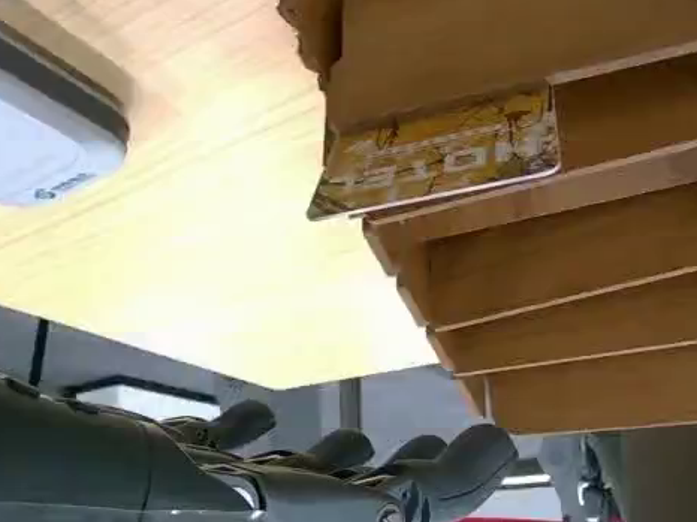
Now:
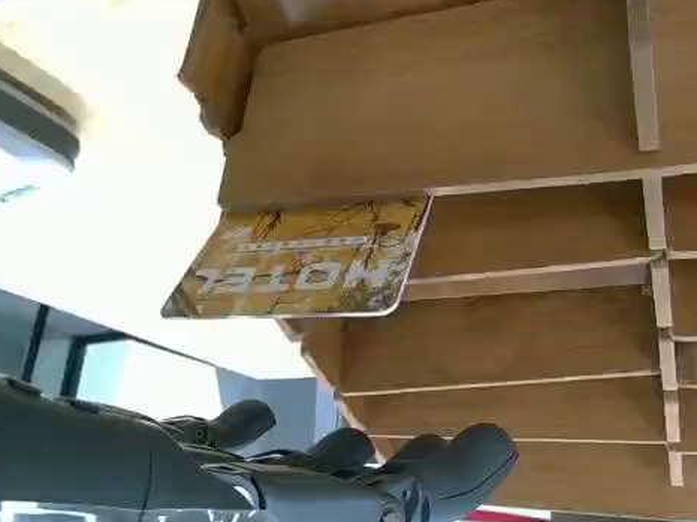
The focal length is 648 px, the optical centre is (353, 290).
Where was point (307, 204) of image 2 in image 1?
[426, 109]
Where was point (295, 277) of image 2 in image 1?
[441, 164]
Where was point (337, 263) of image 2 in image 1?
[480, 148]
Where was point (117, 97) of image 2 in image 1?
[169, 75]
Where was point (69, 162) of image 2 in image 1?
[123, 147]
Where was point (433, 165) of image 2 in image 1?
[551, 53]
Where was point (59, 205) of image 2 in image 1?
[96, 204]
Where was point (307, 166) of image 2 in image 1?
[420, 76]
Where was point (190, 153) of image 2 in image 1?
[236, 130]
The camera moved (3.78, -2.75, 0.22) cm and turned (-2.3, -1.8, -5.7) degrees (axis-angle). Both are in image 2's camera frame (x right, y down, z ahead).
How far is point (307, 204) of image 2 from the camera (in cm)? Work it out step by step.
Match in image 1: (426, 109)
Lens distortion: small
With the camera's turn undone = (426, 109) rotated by (2.3, 1.8, 5.7) degrees = (467, 89)
Parallax in x = 467 - 307 = 160 px
Pixels from centre = 467 - 353 = 114 px
Depth = (focal length * move right - pixels from centre * move ahead) / parallax = (648 * 3.78 - 114 * 0.22) / 160 = (2449.44 - 25.08) / 160 = 2424.36 / 160 = 15.2 cm
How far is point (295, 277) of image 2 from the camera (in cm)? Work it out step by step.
Match in image 1: (441, 164)
Lens distortion: small
With the camera's turn undone = (441, 164) rotated by (2.3, 1.8, 5.7) degrees = (476, 147)
Parallax in x = 476 - 295 = 181 px
Pixels from centre = 476 - 353 = 123 px
Depth = (focal length * move right - pixels from centre * move ahead) / parallax = (648 * 3.78 - 123 * 0.22) / 181 = (2449.44 - 27.06) / 181 = 2422.38 / 181 = 13.4 cm
